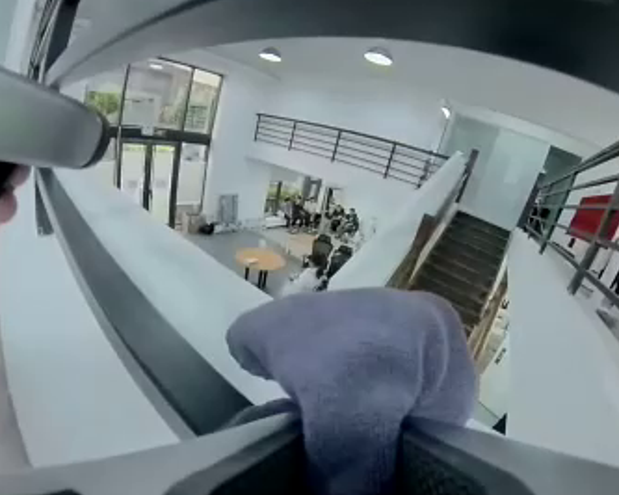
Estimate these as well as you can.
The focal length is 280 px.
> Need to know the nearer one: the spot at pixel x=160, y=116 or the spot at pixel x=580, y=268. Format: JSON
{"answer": "spot at pixel x=580, y=268"}
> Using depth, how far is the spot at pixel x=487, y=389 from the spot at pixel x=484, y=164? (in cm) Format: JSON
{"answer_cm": 558}
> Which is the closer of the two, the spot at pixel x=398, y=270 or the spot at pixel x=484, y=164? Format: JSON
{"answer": "spot at pixel x=398, y=270"}
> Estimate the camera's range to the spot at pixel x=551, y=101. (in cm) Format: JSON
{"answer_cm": 391}
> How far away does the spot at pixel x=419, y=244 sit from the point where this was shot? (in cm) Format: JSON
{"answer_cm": 411}
